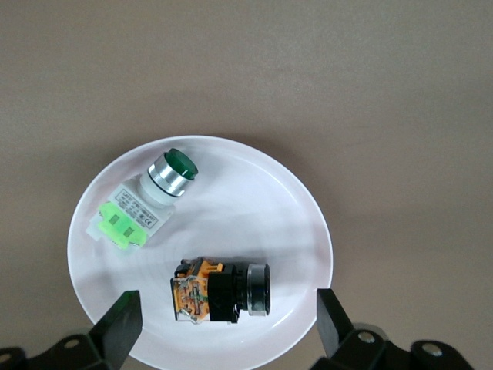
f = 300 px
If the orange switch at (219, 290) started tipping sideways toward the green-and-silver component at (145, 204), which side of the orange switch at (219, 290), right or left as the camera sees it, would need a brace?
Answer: Left.
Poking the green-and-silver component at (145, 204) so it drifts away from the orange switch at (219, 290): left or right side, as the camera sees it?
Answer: Right.
